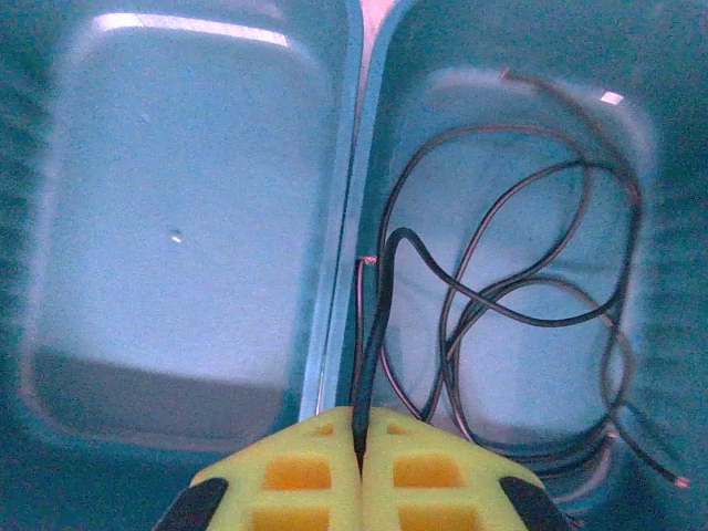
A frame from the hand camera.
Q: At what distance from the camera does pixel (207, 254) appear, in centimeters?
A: about 22 centimeters
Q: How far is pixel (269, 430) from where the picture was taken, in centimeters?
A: about 21 centimeters
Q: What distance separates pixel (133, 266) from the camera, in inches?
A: about 8 inches
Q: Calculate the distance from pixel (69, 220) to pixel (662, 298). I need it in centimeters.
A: about 29 centimeters
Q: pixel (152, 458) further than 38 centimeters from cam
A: no
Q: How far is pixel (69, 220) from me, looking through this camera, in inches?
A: about 8 inches
